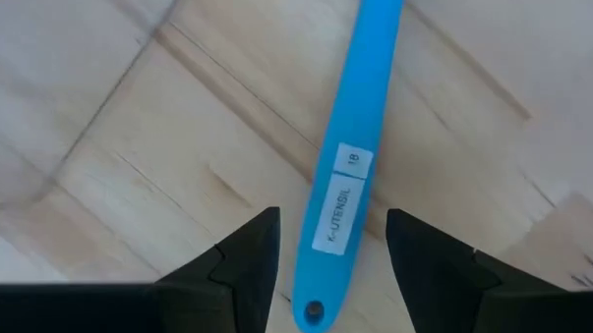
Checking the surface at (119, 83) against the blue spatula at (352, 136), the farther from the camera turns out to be the surface at (119, 83).
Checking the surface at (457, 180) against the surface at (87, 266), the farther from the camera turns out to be the surface at (87, 266).
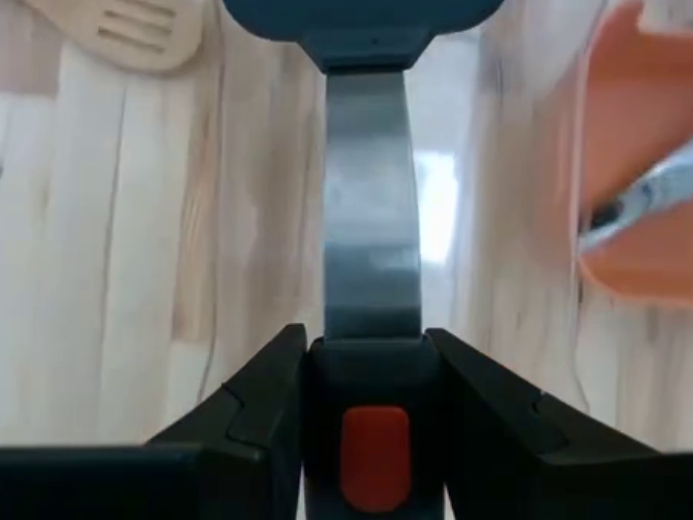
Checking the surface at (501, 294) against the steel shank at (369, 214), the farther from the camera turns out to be the surface at (501, 294).
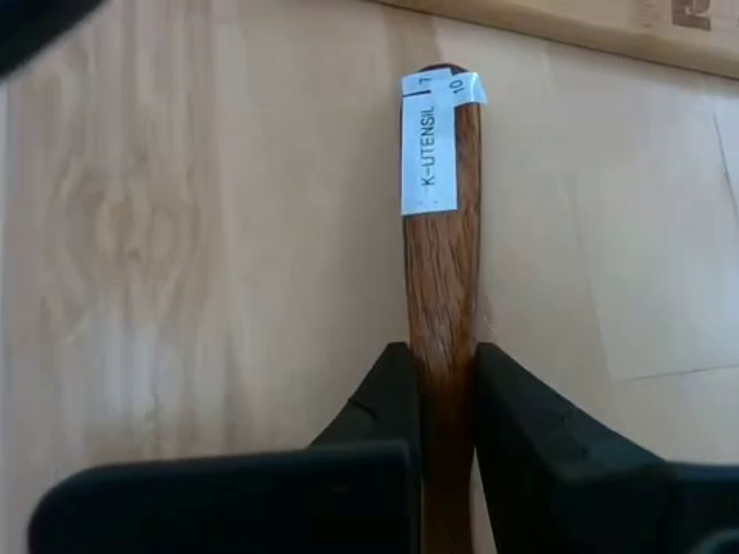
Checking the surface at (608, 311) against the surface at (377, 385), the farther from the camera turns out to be the surface at (608, 311).
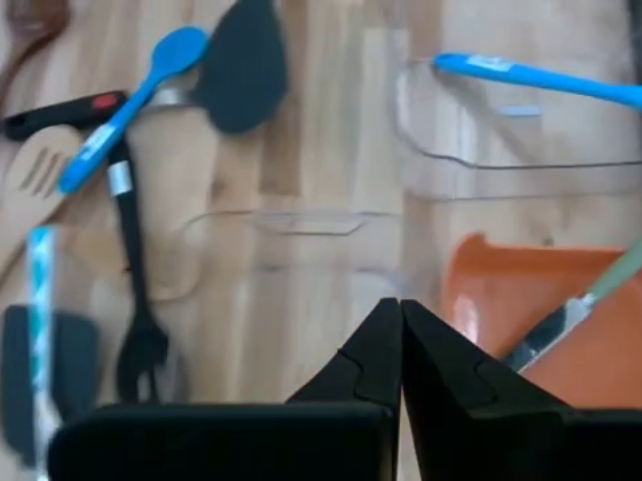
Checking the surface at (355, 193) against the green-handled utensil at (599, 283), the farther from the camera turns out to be the surface at (355, 193).
